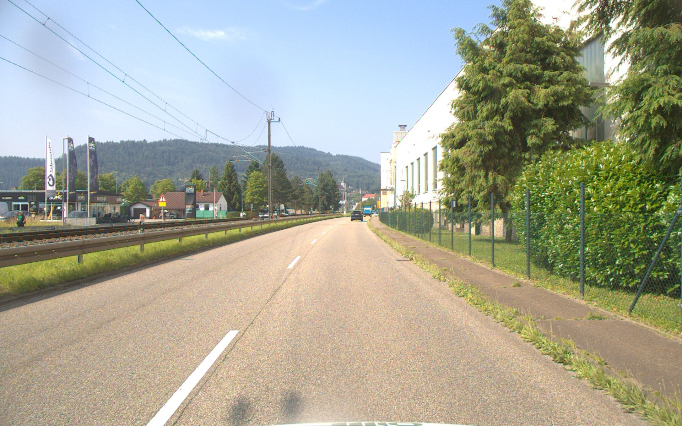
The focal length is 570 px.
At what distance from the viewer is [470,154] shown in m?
18.5

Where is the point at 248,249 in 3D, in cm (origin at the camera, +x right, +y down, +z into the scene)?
(-382, 149, 2234)

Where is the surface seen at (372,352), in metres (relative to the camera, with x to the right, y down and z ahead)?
(0.28, 1.51, 6.37)

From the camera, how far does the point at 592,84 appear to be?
17921 millimetres

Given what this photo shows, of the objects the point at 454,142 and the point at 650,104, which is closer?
the point at 650,104

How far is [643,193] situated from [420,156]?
5456cm

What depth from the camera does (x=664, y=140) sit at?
759 centimetres

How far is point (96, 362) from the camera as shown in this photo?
225 inches

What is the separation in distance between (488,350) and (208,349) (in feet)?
10.3

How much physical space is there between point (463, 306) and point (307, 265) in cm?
736

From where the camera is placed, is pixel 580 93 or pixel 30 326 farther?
pixel 580 93

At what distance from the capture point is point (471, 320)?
8337 mm

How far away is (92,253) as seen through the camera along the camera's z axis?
43.0 ft

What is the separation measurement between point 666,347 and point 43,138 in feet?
210

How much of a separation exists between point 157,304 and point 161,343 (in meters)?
2.86

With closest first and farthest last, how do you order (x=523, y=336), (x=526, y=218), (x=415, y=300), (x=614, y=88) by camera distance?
1. (x=523, y=336)
2. (x=614, y=88)
3. (x=415, y=300)
4. (x=526, y=218)

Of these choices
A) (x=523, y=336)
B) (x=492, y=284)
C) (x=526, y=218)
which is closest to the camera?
(x=523, y=336)

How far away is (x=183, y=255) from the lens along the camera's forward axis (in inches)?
725

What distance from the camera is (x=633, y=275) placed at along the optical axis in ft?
33.1

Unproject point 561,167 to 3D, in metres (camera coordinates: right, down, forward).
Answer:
(4.34, -0.82, 11.62)

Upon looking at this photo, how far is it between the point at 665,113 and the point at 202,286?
8.48 meters

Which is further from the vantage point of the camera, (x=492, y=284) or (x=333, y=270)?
(x=333, y=270)

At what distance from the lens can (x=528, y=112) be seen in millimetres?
18132
